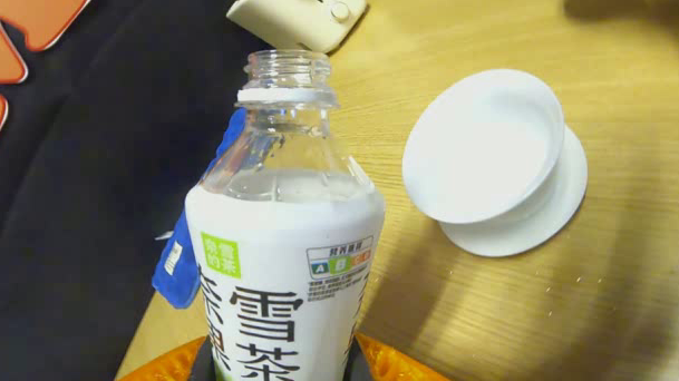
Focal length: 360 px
**Question:** Report the depth value at the open teacup at (484,142). Reply in plain English.
**Answer:** The open teacup at (484,142) appears at a camera distance of 15.9 centimeters.

**Question:** Do you think point (352,321) or the tilted bottle at (282,274) is closer to the camera? Reply in plain English.
**Answer:** Of point (352,321) and the tilted bottle at (282,274), the lower depth value goes to the tilted bottle at (282,274).

**Question:** How far away does point (471,371) sit from the point where this was shot? Reply in plain English.
**Answer:** The depth at point (471,371) is 14.5 centimeters.

